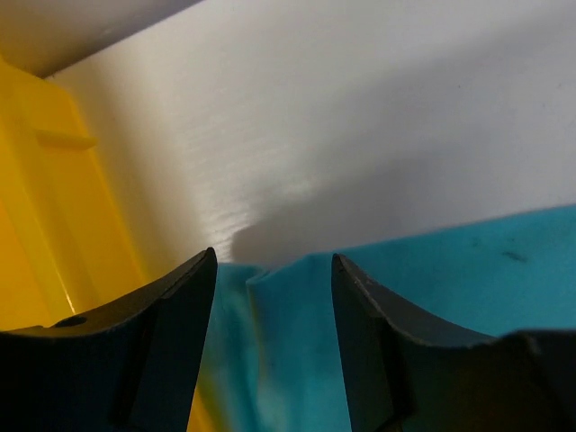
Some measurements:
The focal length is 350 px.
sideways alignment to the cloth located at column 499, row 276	9.8cm right.
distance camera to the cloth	15.1cm.
